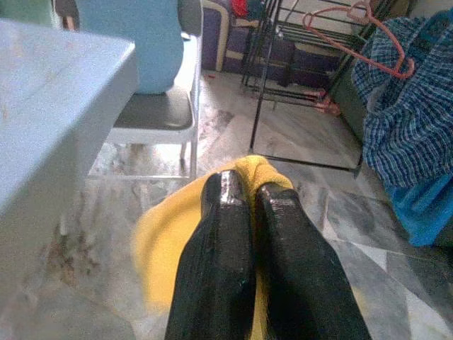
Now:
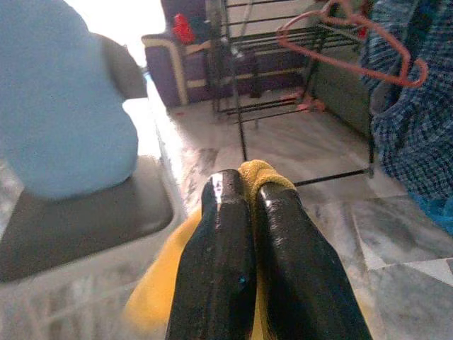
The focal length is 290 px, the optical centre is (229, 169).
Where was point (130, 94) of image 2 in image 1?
[187, 29]
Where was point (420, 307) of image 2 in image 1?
[350, 272]
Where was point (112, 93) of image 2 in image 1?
[175, 21]
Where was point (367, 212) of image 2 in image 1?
[340, 200]
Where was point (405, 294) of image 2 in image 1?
[343, 261]
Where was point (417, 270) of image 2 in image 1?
[360, 250]
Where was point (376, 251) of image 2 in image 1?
[334, 227]
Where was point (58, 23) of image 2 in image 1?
out of view
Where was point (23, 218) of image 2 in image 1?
hidden
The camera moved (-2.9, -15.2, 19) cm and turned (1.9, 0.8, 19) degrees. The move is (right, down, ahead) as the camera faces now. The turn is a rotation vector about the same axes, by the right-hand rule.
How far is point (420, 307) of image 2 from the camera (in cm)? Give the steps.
Match in image 1: (350, 272)
Lens distortion: small
With the camera's turn undone = (350, 272) rotated by (-1.9, -0.8, -19) degrees = (375, 237)
Shift in y = 237 - 307 = -70 px
Pixels from centre = 237 - 169 = 68 px
Depth = (focal length × move down - pixels from centre × move ahead) / shift = (290 × (-15.2) - 68 × 19) / (-70) = (-4408 - 1292) / (-70) = -5700 / (-70) = 81.4 cm
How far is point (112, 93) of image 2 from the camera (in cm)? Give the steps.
Match in image 1: (175, 21)
Lens distortion: small
With the camera's turn undone = (175, 21) rotated by (-1.9, -0.8, -19) degrees = (128, 58)
Shift in y = 58 - 93 = -35 px
Pixels from centre = 58 - 169 = -111 px
Depth = (focal length × move down - pixels from centre × move ahead) / shift = (290 × (-15.2) - (-111) × 19) / (-35) = (-4408 - (-2109)) / (-35) = -2299 / (-35) = 65.7 cm
